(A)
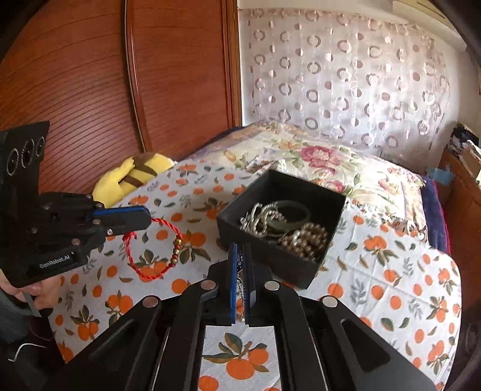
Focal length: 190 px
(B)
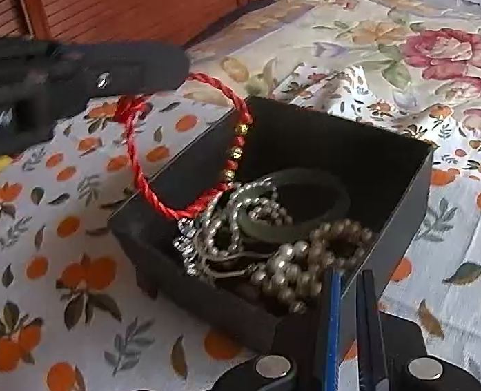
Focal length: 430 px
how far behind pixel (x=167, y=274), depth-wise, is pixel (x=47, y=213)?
126 millimetres
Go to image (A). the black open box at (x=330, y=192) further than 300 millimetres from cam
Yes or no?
no
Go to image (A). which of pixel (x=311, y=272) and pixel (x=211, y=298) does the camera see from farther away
pixel (x=311, y=272)
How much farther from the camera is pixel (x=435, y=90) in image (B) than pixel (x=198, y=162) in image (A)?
389 millimetres
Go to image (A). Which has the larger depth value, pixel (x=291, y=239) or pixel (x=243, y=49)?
pixel (x=243, y=49)
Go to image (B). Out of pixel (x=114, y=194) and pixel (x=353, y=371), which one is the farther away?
pixel (x=114, y=194)
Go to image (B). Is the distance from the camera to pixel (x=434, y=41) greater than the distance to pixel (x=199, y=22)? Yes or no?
no
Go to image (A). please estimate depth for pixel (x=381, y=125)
1337 millimetres
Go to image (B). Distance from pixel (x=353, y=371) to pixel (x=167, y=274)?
105 millimetres
